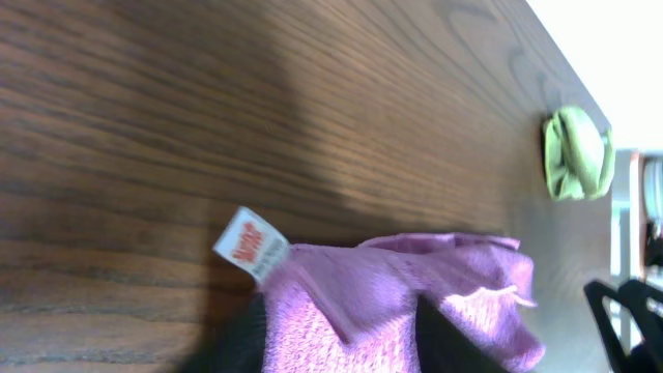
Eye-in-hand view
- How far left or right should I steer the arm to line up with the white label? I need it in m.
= left: 0.04
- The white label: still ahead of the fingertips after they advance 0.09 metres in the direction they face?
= No
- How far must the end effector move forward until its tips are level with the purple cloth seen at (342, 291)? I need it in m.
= 0.05
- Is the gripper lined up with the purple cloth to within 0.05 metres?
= Yes
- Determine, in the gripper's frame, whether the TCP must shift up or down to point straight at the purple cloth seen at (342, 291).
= down
